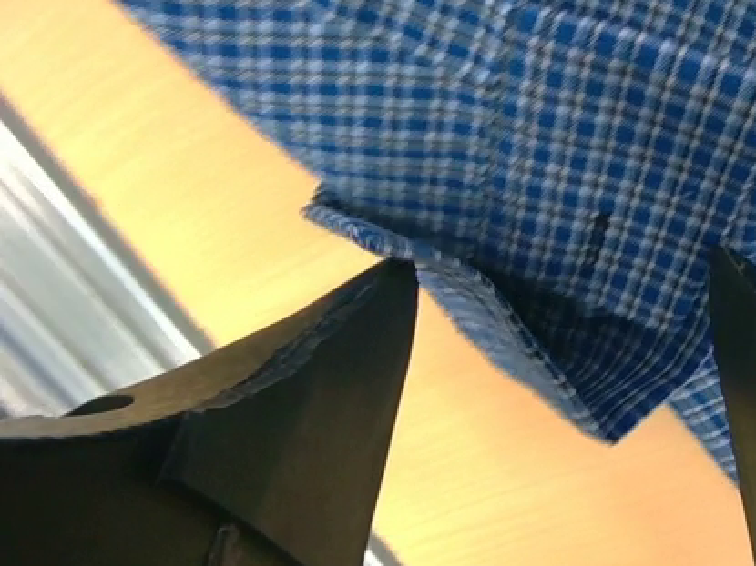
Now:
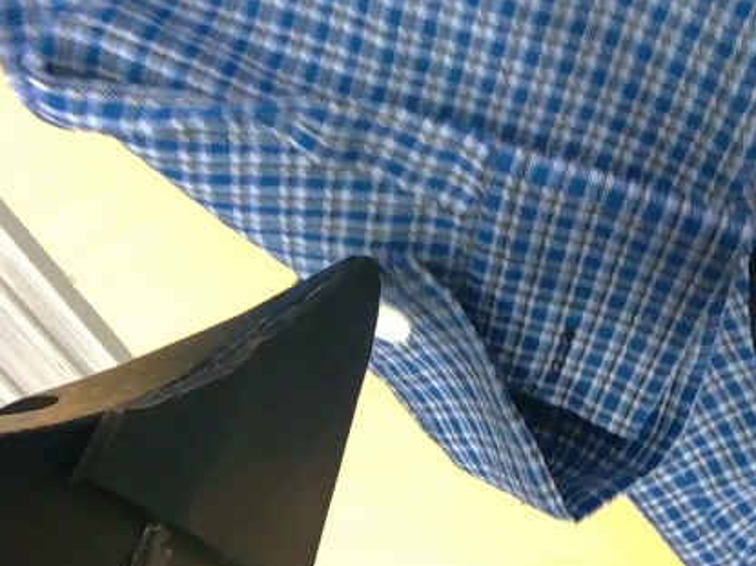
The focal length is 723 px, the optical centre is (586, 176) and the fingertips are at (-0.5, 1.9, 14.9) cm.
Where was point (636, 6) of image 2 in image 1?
out of view
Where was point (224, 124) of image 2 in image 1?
out of view
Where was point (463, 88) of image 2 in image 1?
out of view
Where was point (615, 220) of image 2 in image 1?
[648, 83]
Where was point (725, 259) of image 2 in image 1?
out of view
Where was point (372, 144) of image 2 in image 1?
[389, 5]
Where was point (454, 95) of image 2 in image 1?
out of view
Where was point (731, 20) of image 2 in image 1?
out of view
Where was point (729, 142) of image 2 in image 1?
out of view
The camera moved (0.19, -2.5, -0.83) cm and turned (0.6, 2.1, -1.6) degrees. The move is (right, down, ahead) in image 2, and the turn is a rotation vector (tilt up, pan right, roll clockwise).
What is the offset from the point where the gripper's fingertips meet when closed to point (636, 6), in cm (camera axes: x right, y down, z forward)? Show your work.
Match in image 1: out of view, so can't triangulate
Depth: about 13.8 cm
Right of the camera = (x - centre x) * depth / focal length = (636 - 586) * 13.8 / 723 = 1.0 cm
Down from the camera = (y - centre y) * depth / focal length = (6 - 176) * 13.8 / 723 = -3.2 cm
From the fingertips = (right, down, depth) - fingertips = (1.0, -3.2, 13.8) - (-0.5, 1.9, 14.9) = (1.5, -5.1, -1.1) cm
Would closing now pinch that exact spot? no
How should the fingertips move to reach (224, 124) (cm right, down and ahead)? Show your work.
Match in image 1: out of view, so can't triangulate
Depth: about 13.5 cm
Right of the camera = (x - centre x) * depth / focal length = (224 - 586) * 13.5 / 723 = -6.8 cm
Down from the camera = (y - centre y) * depth / focal length = (124 - 176) * 13.5 / 723 = -1.0 cm
From the fingertips = (right, down, depth) - fingertips = (-6.8, -1.0, 13.5) - (-0.5, 1.9, 14.9) = (-6.3, -2.9, -1.4) cm
Would closing now pinch that exact spot? no
